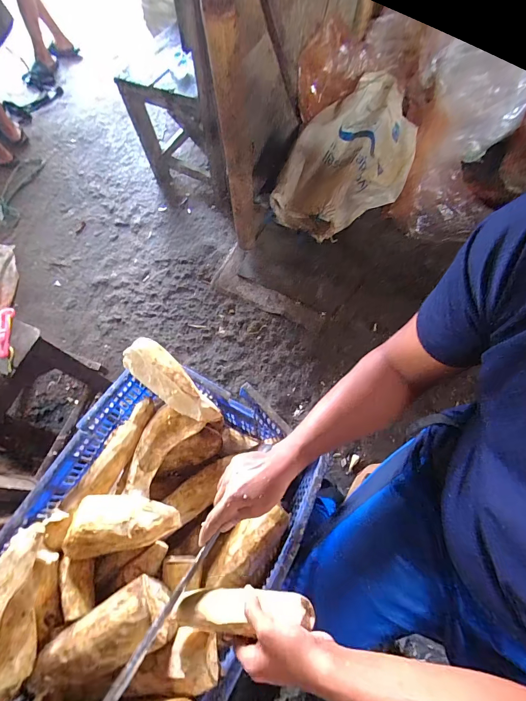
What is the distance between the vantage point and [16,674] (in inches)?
17.98

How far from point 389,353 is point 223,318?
1022 millimetres

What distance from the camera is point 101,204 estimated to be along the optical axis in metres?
1.667

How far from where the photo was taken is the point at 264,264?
1.462m

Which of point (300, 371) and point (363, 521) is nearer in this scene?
point (363, 521)

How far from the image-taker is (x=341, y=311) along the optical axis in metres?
1.420

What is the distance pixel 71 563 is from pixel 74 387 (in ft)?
2.919

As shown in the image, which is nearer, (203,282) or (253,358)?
(253,358)

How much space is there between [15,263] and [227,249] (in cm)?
93.9

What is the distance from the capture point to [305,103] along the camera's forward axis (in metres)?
1.277

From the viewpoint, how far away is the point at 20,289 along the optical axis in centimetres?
150.8

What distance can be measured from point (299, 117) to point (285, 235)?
43.7 cm

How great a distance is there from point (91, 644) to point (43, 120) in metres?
2.296

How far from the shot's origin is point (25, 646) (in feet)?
1.542

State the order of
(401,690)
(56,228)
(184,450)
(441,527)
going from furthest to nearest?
(56,228) > (184,450) > (441,527) > (401,690)

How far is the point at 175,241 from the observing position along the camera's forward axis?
1.589 meters

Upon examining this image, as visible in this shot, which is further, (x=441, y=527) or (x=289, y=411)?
(x=289, y=411)

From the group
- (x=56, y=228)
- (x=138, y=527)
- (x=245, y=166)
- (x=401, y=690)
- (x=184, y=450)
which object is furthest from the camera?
(x=56, y=228)

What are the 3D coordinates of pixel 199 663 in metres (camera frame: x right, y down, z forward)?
(-0.087, 0.429, 0.466)

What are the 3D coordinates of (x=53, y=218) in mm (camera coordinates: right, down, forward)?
(-1007, -637, 1640)

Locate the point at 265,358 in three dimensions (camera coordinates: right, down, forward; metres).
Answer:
(0.011, 0.031, 1.336)

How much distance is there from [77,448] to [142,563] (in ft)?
0.765

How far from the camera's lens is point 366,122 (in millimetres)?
1211
